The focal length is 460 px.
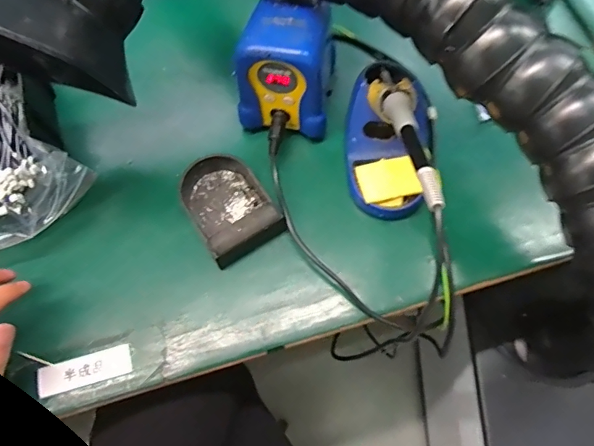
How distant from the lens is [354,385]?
3.607 ft

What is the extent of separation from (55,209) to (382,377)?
874mm

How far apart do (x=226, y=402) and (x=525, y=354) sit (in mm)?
449

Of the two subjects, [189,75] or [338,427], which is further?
[338,427]

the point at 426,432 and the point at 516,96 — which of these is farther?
the point at 426,432

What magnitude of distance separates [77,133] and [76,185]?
121mm

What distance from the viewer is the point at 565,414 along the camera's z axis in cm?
65.5

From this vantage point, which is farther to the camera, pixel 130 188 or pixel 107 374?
pixel 130 188

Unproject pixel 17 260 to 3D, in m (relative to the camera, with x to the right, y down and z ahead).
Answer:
(-0.275, 0.037, 0.450)

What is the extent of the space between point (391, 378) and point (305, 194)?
74.3 cm

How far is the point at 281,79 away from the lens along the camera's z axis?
1.402 ft

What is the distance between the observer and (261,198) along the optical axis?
45.4 cm

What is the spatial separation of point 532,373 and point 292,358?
558 mm

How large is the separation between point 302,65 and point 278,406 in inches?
35.42

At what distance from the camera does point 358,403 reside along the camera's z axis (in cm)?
110.0

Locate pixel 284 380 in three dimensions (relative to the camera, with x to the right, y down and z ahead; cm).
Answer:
(-3.0, 37.6, 109.3)

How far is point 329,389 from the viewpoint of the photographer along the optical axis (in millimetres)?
1101

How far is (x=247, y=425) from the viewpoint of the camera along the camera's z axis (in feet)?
1.65

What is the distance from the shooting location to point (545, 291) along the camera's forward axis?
2.252ft

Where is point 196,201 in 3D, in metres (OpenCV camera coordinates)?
(-0.103, -0.022, 0.468)

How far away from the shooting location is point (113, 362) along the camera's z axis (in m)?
0.41

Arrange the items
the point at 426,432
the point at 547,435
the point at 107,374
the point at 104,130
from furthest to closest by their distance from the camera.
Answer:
the point at 426,432, the point at 547,435, the point at 104,130, the point at 107,374

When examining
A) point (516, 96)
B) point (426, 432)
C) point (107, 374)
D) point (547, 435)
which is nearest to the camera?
point (516, 96)
